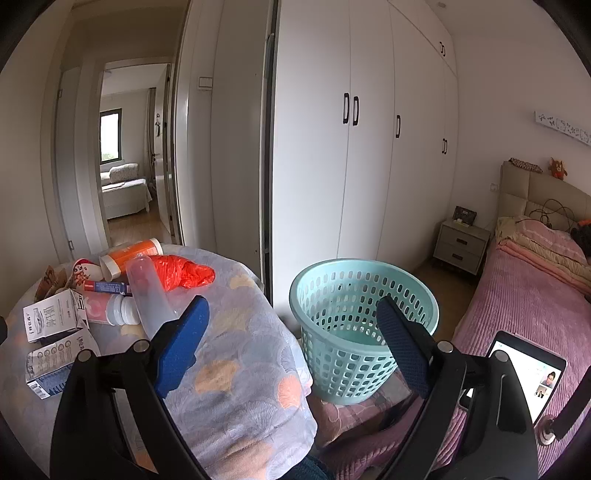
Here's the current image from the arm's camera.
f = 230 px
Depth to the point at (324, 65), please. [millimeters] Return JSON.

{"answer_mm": 612}

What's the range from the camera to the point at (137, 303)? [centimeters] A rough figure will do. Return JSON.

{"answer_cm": 22}

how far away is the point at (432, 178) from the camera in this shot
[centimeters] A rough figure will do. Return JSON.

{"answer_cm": 145}

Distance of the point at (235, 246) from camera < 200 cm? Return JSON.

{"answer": true}

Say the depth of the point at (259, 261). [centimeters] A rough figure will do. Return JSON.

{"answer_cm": 81}

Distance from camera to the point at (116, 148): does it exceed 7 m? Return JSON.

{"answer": false}

